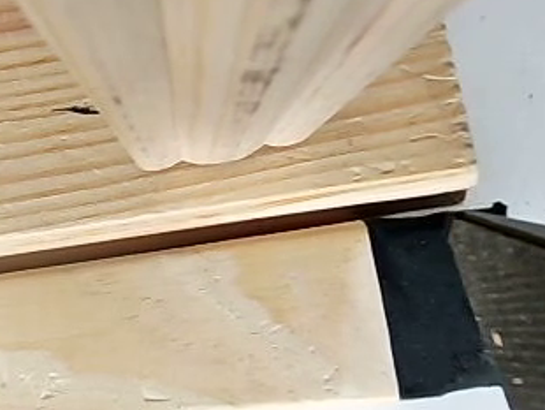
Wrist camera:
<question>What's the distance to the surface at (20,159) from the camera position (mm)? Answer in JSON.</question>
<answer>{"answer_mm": 116}</answer>
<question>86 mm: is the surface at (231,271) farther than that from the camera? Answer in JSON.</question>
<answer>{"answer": true}</answer>
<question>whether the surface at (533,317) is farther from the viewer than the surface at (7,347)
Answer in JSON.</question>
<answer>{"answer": false}</answer>
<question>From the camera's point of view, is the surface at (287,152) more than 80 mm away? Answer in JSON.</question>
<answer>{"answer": true}</answer>
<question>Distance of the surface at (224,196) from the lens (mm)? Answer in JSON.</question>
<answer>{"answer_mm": 113}</answer>
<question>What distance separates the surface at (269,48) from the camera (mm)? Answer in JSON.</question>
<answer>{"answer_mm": 68}</answer>
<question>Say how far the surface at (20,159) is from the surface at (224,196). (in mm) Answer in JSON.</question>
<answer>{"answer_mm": 49}</answer>
